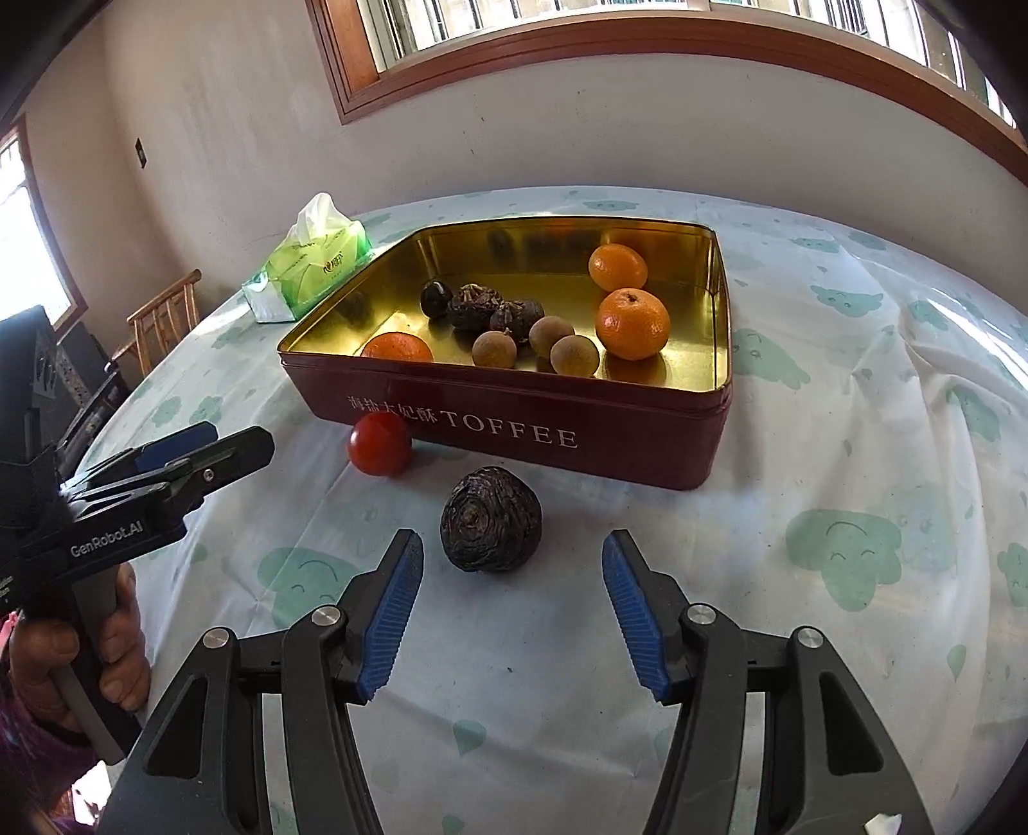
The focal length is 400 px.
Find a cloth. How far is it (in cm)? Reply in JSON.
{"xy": [526, 723], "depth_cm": 10.1}
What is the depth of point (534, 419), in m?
0.15
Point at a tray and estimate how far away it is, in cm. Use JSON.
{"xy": [647, 421], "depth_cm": 12.9}
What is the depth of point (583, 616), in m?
0.12
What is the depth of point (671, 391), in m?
0.12
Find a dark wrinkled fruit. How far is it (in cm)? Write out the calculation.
Location: (490, 526)
Opposite edges: (491, 466), (491, 571)
Size in the image = 571 - 466 = 105 px
Physical size ≈ 3.7 cm
Depth = focal length · physical size / size in the image = 400 · 3.7 / 105 = 14.1 cm
